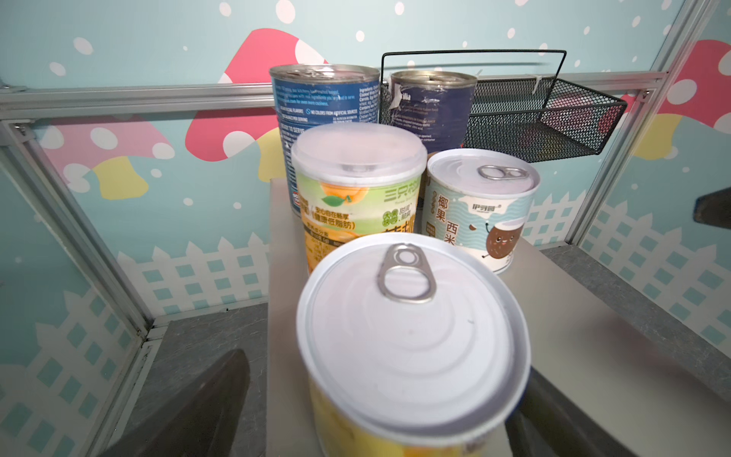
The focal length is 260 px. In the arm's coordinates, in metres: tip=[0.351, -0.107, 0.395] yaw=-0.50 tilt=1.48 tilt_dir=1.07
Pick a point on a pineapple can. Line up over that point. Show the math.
Pineapple can: at (411, 340)
Where the gripper would land: (368, 367)
Offset right in the picture ≈ 0.013 m
Offset up in the picture ≈ -0.005 m (measured parallel to the ground, though from here the point appears above the landing spot)
Picture right, in the arm's axes = (cos(yaw), sin(yaw)) = (cos(-0.50), sin(-0.50)) = (0.878, -0.479)
Picture up, in the arm's axes = (-sin(yaw), cos(yaw)) = (0.479, 0.878)
Move = offset right * picture right + offset up * picture up = 0.013 * (0.878, -0.479) + (-0.005) * (0.479, 0.878) = (0.009, -0.011) m
New position = tip + move = (0.351, -0.107) + (0.009, -0.011) = (0.360, -0.118) m
Distance to move = sqrt(0.009^2 + (-0.011)^2) = 0.014 m
Lined up before moving (within 0.02 m)? 0.014 < 0.02, so yes
